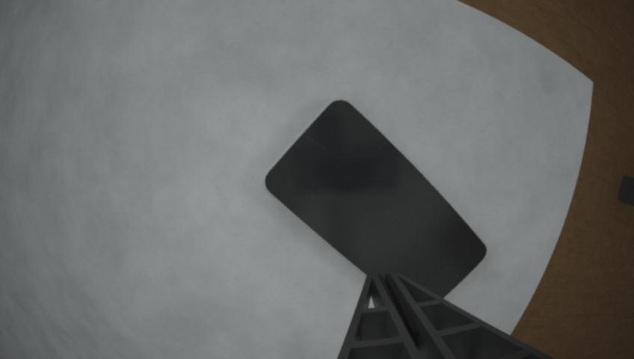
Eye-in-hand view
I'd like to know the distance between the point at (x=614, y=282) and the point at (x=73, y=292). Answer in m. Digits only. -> 2.404
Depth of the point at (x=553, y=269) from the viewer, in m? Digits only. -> 0.963
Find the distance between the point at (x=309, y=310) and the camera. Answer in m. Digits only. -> 0.185
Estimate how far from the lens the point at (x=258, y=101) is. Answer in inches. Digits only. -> 6.3
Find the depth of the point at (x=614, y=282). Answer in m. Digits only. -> 0.977
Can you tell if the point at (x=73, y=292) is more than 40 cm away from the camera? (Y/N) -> N
